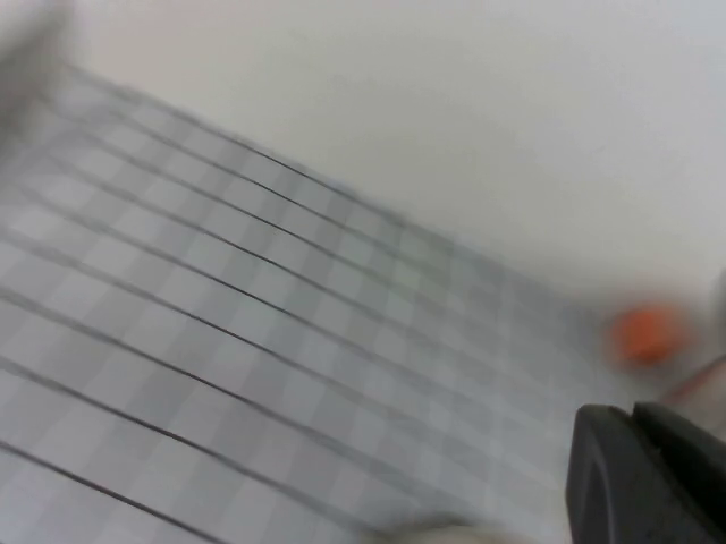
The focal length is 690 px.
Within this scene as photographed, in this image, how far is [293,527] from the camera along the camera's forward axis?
13.06 inches

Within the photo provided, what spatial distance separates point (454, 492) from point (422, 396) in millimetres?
65

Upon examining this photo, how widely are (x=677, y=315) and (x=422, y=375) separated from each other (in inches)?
10.64

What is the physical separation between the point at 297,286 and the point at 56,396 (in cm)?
17.0

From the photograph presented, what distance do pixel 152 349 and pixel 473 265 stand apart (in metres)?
0.300

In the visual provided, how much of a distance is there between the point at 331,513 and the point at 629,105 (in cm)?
33.8

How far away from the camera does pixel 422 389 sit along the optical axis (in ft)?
1.454

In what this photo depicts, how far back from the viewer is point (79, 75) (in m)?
0.490

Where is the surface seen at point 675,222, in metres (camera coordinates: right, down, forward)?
(0.244, -0.050, 0.536)

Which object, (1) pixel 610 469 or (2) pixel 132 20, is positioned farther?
(2) pixel 132 20

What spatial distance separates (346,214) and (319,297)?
102mm

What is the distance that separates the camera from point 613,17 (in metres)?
0.438

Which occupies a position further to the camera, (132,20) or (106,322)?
(132,20)

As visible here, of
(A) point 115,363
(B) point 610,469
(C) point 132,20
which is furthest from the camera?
(C) point 132,20

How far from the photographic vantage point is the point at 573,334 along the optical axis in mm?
585

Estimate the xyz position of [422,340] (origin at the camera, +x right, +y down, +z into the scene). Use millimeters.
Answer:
(44, 37, 475)

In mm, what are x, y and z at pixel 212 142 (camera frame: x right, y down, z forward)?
(-106, -106, 502)

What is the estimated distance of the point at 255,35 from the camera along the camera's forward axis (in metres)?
0.471

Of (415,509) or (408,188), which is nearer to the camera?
(415,509)

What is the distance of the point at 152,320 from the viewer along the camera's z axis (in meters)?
0.365

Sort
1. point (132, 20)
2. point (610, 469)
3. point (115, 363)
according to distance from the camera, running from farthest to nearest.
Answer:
point (132, 20) → point (115, 363) → point (610, 469)

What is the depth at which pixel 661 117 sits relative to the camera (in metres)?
0.482

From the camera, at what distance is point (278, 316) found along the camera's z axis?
16.31 inches
